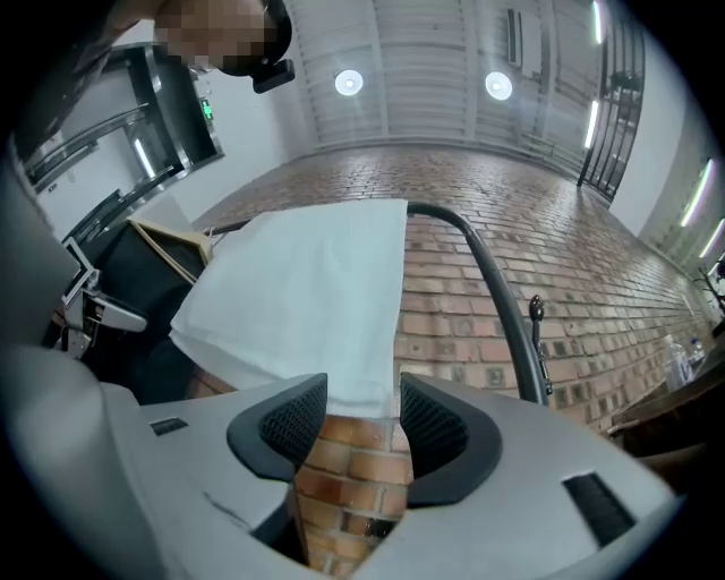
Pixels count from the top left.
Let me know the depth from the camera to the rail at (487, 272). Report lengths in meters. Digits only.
0.195
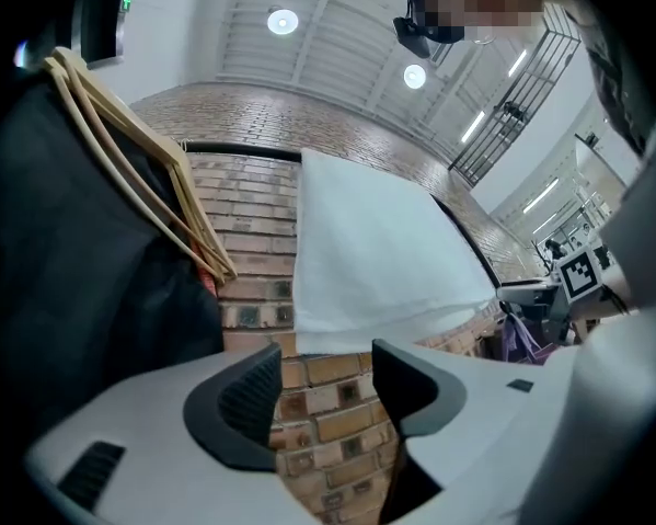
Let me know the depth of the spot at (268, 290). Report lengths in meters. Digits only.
0.348
